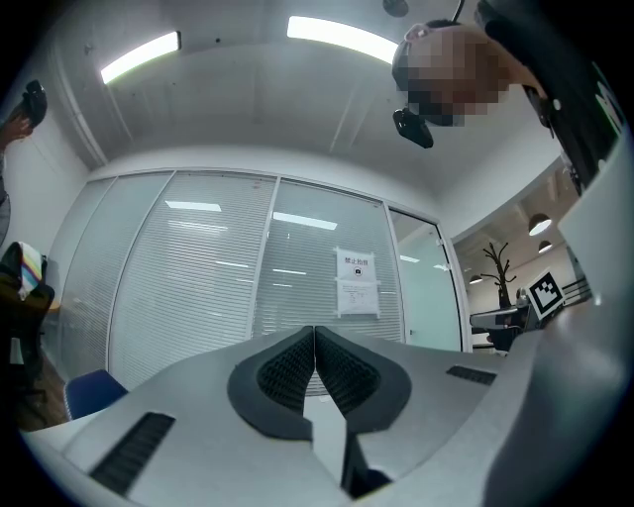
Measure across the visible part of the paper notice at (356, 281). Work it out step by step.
Actual span ~ 45.1 cm
Endpoints: (356, 252), (358, 314)
Span in the image = sqrt((358 - 356)**2 + (314 - 252)**2) = 62 px
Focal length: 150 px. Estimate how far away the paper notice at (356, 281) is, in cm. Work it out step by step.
Depth = focal length * actual span / span in the image = 150 * 45.1 / 62 = 109.1 cm
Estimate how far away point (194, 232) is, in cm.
88.0
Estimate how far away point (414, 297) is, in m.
1.192
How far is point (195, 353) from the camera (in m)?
0.614
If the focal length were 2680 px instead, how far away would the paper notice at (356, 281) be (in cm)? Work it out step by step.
Depth = focal length * actual span / span in the image = 2680 * 45.1 / 62 = 1949.5 cm
